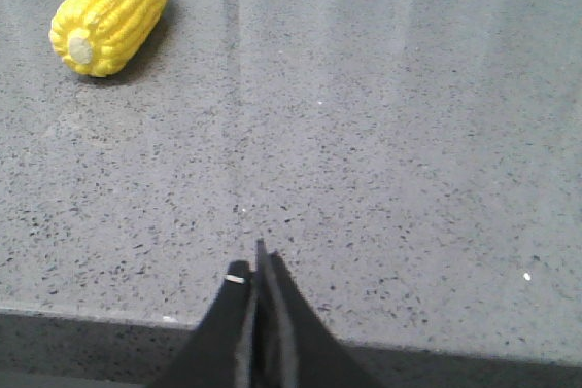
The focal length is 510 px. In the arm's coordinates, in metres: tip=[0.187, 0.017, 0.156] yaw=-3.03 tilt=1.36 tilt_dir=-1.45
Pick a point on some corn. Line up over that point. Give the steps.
Corn: at (102, 24)
Where the gripper would land: below the image
Error right in the image ≈ -0.091 m
Error up in the image ≈ 0.215 m
Image right, in the arm's axes = (cos(yaw), sin(yaw)) = (cos(-3.03), sin(-3.03)) = (-0.994, -0.111)
Image up, in the arm's axes = (-sin(yaw), cos(yaw)) = (0.111, -0.994)
Move = error right · image right + error up · image up = -0.091 · (-0.994, -0.111) + 0.215 · (0.111, -0.994) = (0.114, -0.204) m
Goal = tip + move = (0.187, 0.017) + (0.114, -0.204) = (0.301, -0.187) m
Distance to move = √(0.114² + (-0.204)²) = 0.234 m
Lined up to begin with (within 0.02 m)? 0.234 ≥ 0.02, so no
